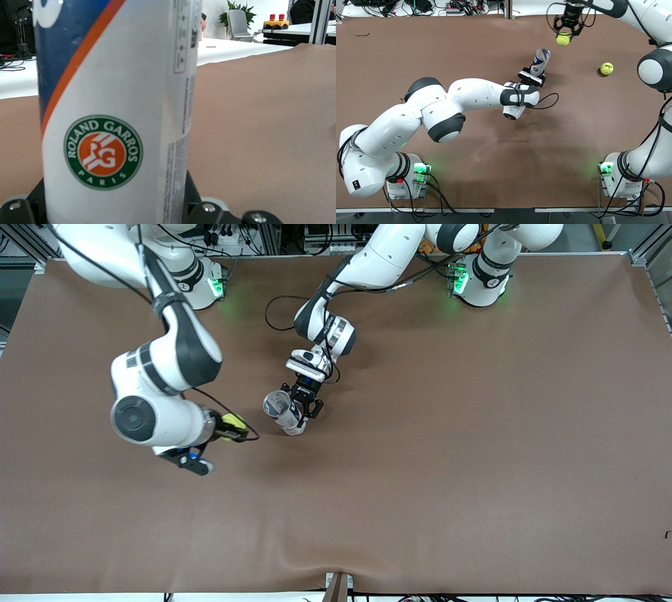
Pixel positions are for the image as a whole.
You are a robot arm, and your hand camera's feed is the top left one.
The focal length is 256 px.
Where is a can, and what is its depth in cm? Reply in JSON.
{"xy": [121, 69], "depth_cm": 8.3}
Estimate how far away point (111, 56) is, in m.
0.082
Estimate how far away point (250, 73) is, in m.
0.668
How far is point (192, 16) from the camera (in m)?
0.086
